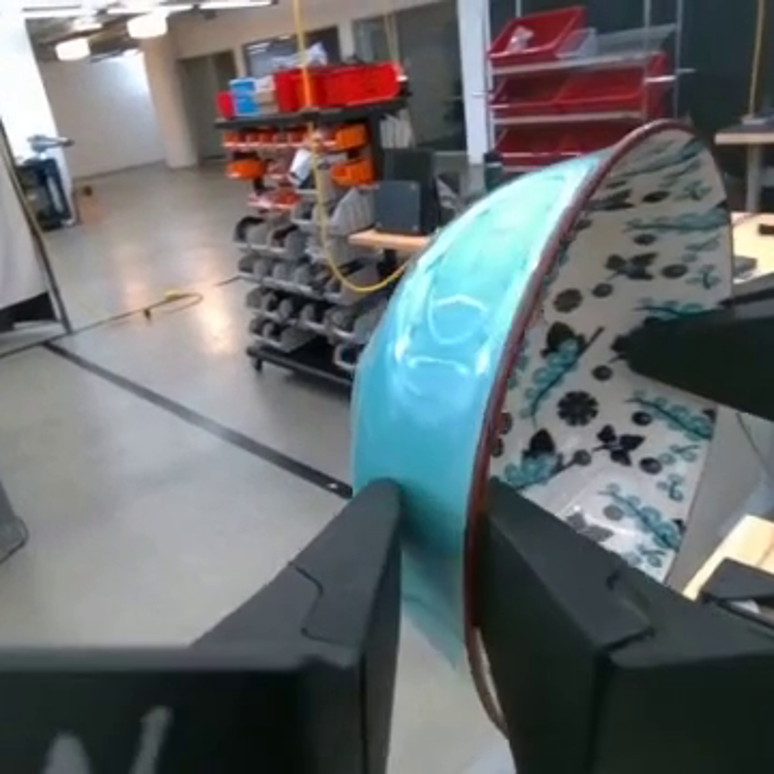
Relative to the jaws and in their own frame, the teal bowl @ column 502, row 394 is 7 mm to the right, 24 mm up and 11 mm back.
